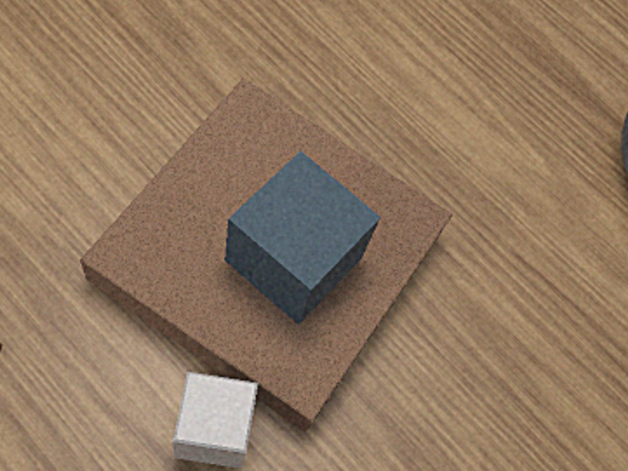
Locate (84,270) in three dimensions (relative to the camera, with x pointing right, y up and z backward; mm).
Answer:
(-121, -18, -461)

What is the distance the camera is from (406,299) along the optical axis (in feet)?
1.62

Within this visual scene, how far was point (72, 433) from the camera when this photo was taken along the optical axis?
441 mm

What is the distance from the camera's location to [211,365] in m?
0.46

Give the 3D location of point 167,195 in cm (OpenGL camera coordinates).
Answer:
(-7.9, 2.2, -47.0)

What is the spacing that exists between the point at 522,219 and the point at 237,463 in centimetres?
22.7

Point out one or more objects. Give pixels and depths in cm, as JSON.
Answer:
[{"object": "box", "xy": [214, 299], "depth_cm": 44.9}, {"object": "block", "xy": [298, 237], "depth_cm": 41.2}]

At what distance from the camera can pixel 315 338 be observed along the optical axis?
44.7cm

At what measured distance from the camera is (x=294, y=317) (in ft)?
1.46

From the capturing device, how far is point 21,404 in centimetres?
44.4

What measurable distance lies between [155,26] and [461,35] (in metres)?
0.20

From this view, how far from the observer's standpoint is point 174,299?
0.45m

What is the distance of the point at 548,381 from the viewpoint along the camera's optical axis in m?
0.48
